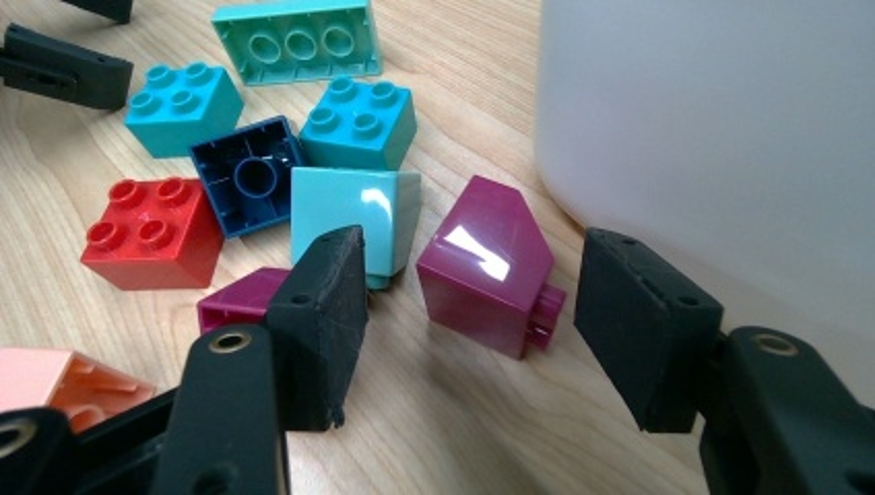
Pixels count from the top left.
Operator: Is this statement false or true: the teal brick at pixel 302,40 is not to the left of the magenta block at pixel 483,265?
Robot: false
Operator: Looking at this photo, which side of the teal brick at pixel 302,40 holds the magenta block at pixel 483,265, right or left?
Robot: right
